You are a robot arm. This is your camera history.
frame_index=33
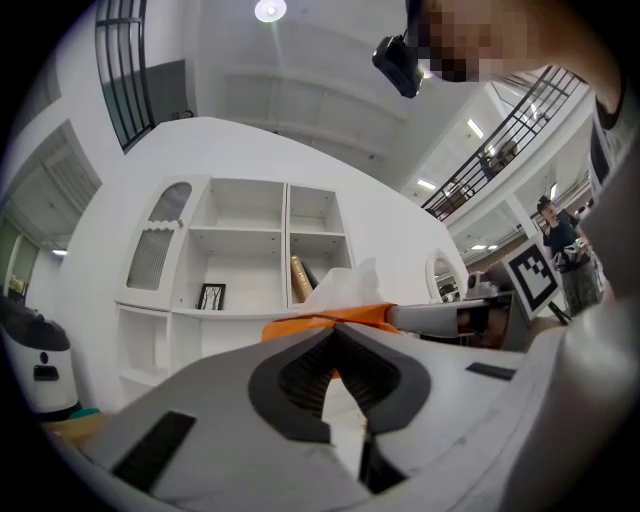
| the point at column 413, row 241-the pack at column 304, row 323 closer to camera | The pack at column 304, row 323. |
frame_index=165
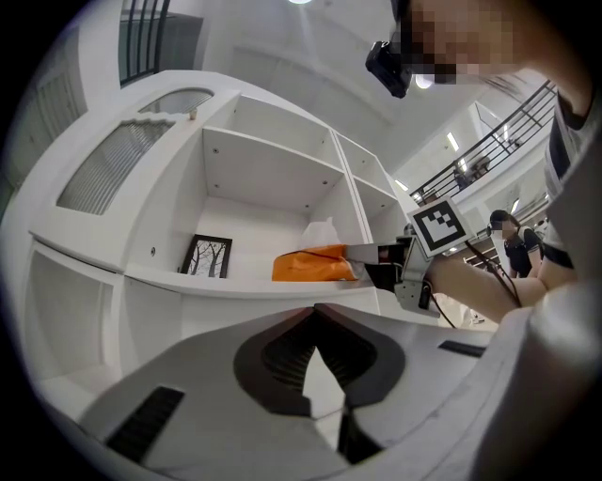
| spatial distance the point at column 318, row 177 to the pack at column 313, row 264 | 27 cm. |
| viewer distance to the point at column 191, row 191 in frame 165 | 27 cm. |
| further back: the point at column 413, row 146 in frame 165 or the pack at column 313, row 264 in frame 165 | The point at column 413, row 146 in frame 165. |
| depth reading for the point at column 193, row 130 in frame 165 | 20 cm. |
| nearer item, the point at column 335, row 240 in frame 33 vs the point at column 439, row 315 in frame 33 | The point at column 439, row 315 in frame 33. |
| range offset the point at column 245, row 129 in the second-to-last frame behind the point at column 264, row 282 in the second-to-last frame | 57 cm. |
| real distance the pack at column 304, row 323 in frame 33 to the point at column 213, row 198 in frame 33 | 85 cm. |
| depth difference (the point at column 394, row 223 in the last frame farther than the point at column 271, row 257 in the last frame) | 8 cm. |
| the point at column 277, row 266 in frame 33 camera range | 76 cm. |
